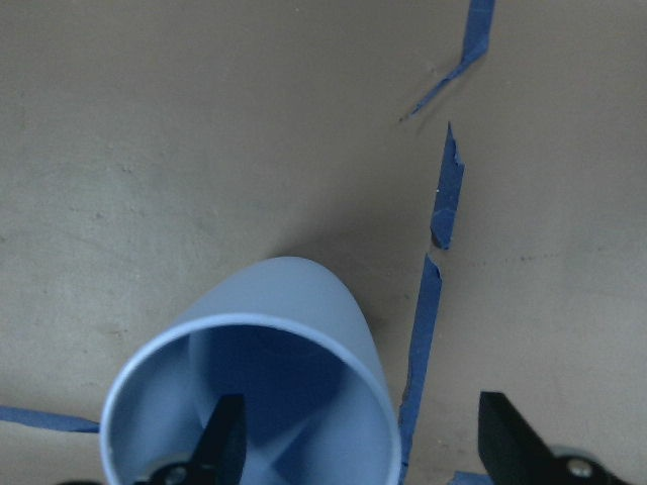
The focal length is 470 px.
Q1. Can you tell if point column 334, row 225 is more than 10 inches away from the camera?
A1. No

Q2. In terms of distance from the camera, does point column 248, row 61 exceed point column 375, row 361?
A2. Yes

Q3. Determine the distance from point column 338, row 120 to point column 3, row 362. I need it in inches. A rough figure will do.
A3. About 8 inches

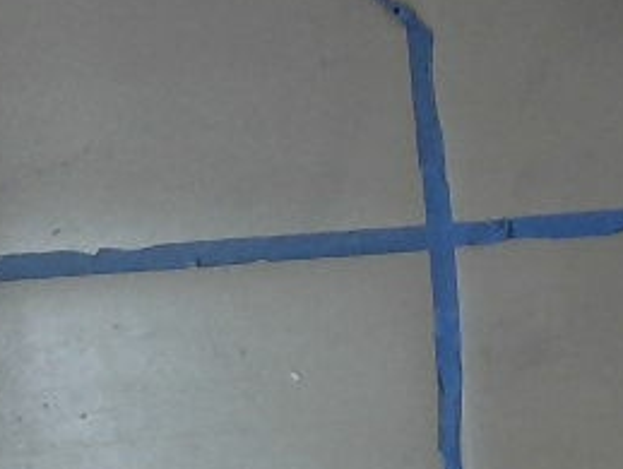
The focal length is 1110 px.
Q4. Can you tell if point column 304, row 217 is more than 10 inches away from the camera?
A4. Yes

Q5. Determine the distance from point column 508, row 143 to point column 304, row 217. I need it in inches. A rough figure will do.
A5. About 3 inches

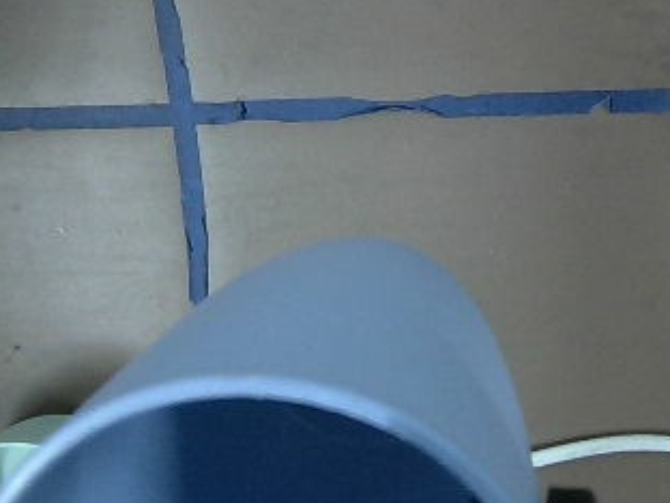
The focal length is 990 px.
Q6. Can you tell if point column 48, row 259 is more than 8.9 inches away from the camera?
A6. Yes

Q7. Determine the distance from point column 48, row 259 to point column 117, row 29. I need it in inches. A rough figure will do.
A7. About 4 inches

